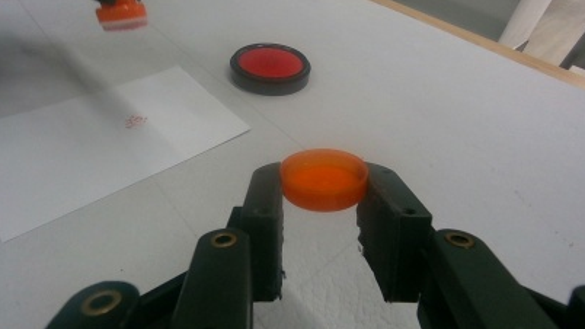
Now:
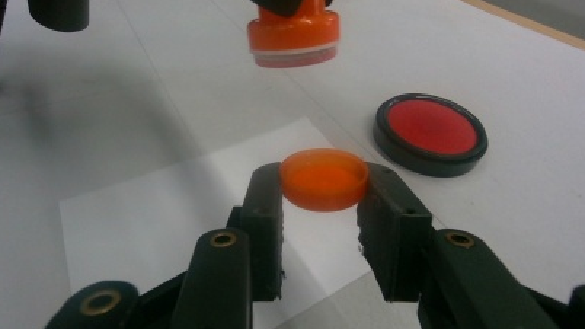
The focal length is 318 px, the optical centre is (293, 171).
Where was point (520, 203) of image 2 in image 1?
[331, 108]
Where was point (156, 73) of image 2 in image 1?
[49, 41]
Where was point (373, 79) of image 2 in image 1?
[240, 39]
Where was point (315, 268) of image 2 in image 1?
[173, 152]
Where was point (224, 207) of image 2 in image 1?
[107, 124]
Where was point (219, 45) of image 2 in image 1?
hidden
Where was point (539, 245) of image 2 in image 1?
[335, 129]
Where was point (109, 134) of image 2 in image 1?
[6, 84]
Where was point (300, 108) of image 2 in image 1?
[176, 60]
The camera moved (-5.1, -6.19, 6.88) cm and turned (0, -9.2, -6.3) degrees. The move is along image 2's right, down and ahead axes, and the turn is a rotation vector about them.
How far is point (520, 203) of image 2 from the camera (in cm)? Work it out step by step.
Same point in image 1: (331, 108)
Lens distortion: small
With the camera's turn undone = (331, 108) rotated by (0, 9.2, 6.3) degrees = (391, 113)
Shift in x = 391 − 520 = -129 px
Pixels from centre = 391 − 293 = 98 px
Depth = (focal length × move right − pixels from centre × move ahead) ÷ shift = (318 × (-5.1) − 98 × 6.88) ÷ (-129) = (-1621.8 − 674.24) ÷ (-129) = -2296.04 ÷ (-129) = 17.8 cm
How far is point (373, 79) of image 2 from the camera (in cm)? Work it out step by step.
Same point in image 1: (240, 39)
Lens distortion: small
With the camera's turn undone = (240, 39) rotated by (0, 9.2, 6.3) degrees = (306, 38)
Shift in x = 306 − 373 = -67 px
Pixels from centre = 306 − 293 = 13 px
Depth = (focal length × move right − pixels from centre × move ahead) ÷ shift = (318 × (-5.1) − 13 × 6.88) ÷ (-67) = (-1621.8 − 89.44) ÷ (-67) = -1711.24 ÷ (-67) = 25.5 cm
